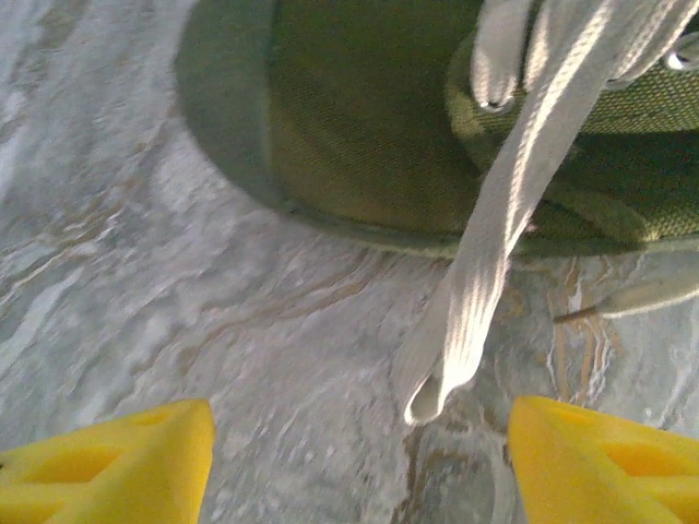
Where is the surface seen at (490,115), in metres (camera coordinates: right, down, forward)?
(0.032, -0.035, 0.101)

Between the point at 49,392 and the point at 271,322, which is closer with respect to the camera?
the point at 271,322

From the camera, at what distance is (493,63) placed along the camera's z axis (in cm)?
9.2

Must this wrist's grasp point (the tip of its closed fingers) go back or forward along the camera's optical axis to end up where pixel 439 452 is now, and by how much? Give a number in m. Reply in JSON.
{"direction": "forward", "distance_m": 0.028}

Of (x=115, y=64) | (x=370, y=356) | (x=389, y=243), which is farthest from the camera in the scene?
(x=115, y=64)

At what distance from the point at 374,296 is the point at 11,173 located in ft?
0.606

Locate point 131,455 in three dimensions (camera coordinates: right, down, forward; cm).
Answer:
(-3.5, 3.0, 6.7)

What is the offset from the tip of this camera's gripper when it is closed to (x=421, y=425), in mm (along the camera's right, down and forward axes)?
(18, 12, 31)

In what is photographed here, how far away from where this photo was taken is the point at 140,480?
6.5 centimetres

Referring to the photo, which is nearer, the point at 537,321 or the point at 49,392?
the point at 537,321

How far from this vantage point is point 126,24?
0.196m

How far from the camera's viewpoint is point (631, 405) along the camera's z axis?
0.361 feet

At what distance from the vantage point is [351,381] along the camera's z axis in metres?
0.132

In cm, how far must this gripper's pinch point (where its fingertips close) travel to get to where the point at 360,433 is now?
3.9

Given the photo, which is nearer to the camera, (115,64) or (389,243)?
(389,243)

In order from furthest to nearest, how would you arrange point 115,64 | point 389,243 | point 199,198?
point 115,64 → point 199,198 → point 389,243

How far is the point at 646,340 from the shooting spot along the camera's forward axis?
112mm

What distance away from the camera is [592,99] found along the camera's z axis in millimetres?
71

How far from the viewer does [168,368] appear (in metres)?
0.152

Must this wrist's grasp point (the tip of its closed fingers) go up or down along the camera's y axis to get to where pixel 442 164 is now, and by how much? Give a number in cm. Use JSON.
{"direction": "up", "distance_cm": 5.9}

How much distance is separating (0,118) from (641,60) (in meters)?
0.263

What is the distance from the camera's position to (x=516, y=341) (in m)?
0.121

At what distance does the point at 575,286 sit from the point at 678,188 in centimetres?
3.9

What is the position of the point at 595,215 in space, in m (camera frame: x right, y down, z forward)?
(0.052, -0.010, 0.092)

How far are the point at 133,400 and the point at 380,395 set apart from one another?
0.299ft

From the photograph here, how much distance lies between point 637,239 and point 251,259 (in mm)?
114
